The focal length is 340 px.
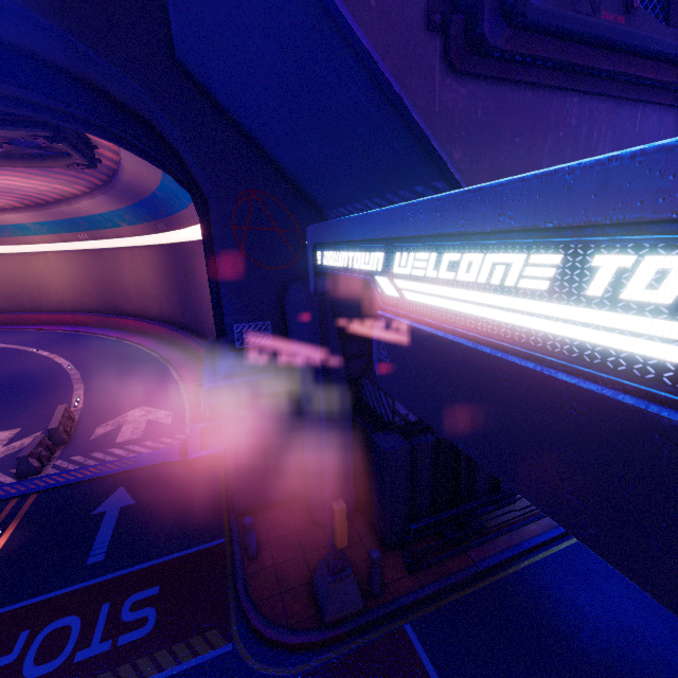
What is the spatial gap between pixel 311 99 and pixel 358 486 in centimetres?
877

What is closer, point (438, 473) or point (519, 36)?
point (519, 36)

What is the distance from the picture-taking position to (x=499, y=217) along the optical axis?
1.77 m

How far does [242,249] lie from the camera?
316 inches

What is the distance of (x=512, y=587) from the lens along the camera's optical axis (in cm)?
721

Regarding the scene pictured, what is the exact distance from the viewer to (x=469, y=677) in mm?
5758

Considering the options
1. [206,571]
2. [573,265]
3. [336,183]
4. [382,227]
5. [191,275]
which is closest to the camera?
[573,265]

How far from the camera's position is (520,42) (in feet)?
9.98

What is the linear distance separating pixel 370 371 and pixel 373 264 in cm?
585

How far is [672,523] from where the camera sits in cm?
122

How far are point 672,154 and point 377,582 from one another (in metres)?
7.91

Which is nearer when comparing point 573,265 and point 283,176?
point 573,265

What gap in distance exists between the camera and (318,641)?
6223mm

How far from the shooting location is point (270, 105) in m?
5.66

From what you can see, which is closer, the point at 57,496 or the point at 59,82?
the point at 59,82

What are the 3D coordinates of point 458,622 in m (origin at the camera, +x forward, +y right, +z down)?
(6.59, 2.32, 5.51)

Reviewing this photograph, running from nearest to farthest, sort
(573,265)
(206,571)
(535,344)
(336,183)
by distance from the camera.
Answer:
1. (573,265)
2. (535,344)
3. (336,183)
4. (206,571)

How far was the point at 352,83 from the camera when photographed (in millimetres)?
3916

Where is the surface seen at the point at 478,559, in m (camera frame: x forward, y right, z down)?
(7.64, 3.14, 4.98)

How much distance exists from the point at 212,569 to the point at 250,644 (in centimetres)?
204

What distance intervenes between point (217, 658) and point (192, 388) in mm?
13519

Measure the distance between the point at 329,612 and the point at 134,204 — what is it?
2588 cm

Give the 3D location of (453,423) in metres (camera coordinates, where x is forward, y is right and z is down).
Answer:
(2.33, 0.79, 0.58)
